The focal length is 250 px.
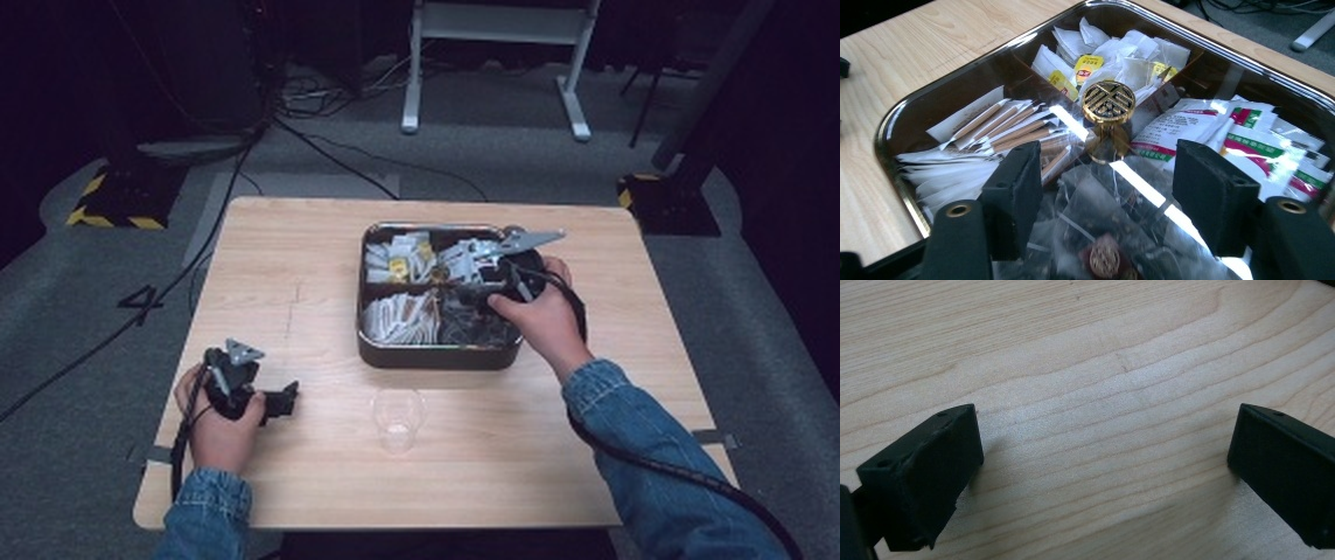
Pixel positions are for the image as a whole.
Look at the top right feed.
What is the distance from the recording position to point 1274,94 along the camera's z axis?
199 millimetres

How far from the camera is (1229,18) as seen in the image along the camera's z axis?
4.659 ft

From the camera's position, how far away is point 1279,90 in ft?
0.641

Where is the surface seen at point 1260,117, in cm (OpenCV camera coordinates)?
(12.9, -1.7, 18.8)

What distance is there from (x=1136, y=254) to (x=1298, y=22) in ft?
5.911

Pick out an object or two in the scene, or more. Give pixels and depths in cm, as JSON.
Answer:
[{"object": "gold knob", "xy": [1108, 104], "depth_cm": 15.2}]

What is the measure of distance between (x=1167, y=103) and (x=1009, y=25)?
249mm

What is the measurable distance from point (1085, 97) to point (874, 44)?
355mm

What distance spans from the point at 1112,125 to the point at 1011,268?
0.096 metres

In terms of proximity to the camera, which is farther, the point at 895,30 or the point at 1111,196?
the point at 895,30

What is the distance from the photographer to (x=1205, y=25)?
0.332 metres

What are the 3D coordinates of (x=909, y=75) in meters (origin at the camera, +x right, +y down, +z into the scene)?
(-0.213, -0.078, 0.302)

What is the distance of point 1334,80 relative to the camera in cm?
27.0

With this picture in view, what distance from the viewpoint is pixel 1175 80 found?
8.37 inches

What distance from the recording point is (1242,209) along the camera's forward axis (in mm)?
70

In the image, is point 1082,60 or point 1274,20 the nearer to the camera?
point 1082,60

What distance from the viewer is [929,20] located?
1.199 ft

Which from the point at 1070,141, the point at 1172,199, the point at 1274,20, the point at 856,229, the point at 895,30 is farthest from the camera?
the point at 1274,20
